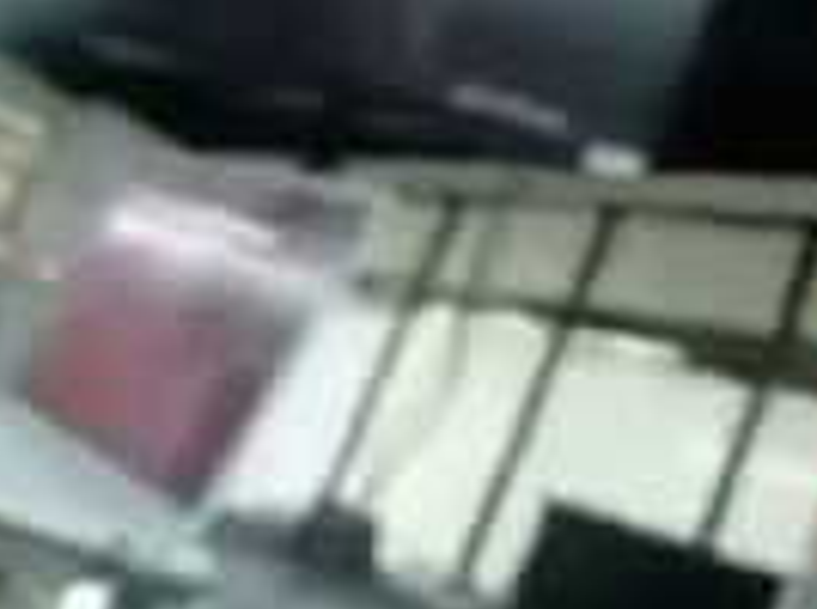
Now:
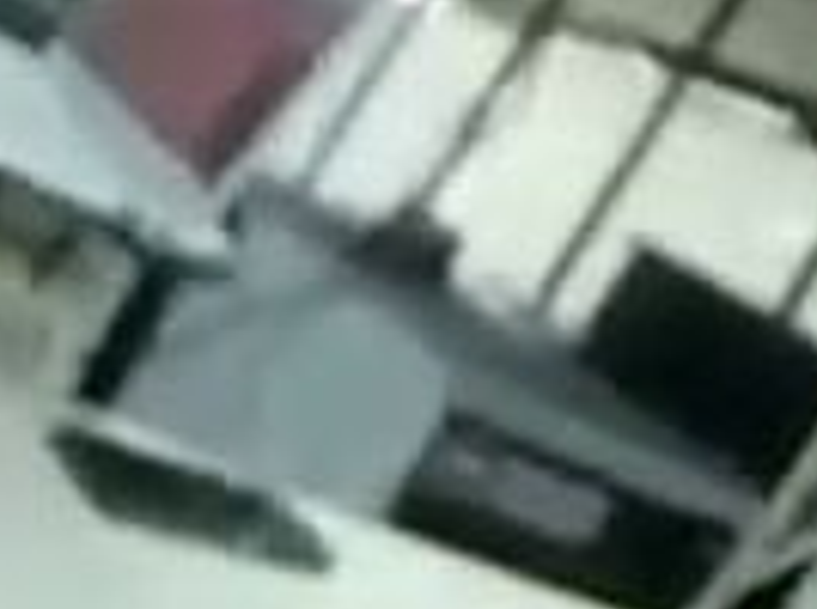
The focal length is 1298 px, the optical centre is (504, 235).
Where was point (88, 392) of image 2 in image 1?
out of view
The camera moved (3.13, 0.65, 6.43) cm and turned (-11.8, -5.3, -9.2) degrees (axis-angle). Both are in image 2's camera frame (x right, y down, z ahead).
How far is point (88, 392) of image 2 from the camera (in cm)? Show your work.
In image 1: out of view, so can't triangulate
Estimated depth ≈ 84.8 cm
